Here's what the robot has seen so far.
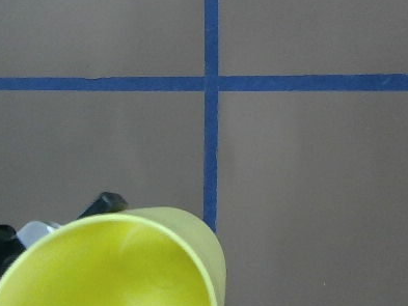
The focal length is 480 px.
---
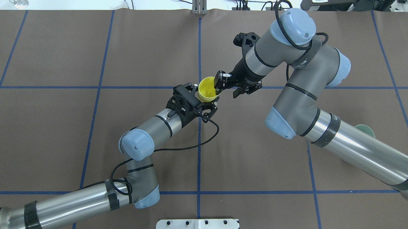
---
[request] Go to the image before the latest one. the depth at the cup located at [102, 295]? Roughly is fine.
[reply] 8 in from the camera.
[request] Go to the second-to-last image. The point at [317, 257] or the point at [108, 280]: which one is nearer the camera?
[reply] Going with the point at [108, 280].
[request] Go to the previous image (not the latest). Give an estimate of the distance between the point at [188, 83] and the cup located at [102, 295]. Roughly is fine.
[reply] They're about 6 in apart.
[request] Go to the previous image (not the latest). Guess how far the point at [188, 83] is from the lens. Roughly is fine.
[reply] Estimated at 12 in.
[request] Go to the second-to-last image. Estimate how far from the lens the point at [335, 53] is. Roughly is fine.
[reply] 11 in.
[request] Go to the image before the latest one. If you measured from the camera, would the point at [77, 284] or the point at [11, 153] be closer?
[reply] the point at [77, 284]
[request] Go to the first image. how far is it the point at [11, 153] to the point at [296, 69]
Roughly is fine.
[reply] Roughly 9 in in a straight line.
